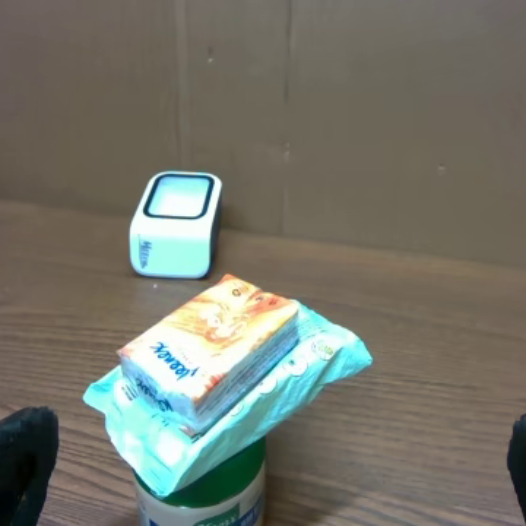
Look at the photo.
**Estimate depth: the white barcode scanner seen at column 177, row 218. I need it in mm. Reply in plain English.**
The camera sees the white barcode scanner seen at column 177, row 218 at a depth of 527 millimeters.

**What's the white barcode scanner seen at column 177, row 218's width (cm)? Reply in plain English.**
The real width of the white barcode scanner seen at column 177, row 218 is roughly 9.4 centimeters.

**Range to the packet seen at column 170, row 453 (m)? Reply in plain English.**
The z-distance from the camera to the packet seen at column 170, row 453 is 0.194 meters.

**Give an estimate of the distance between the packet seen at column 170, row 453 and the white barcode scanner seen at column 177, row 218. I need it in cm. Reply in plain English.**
A string stretched from the packet seen at column 170, row 453 to the white barcode scanner seen at column 177, row 218 would measure 36.3 centimeters.

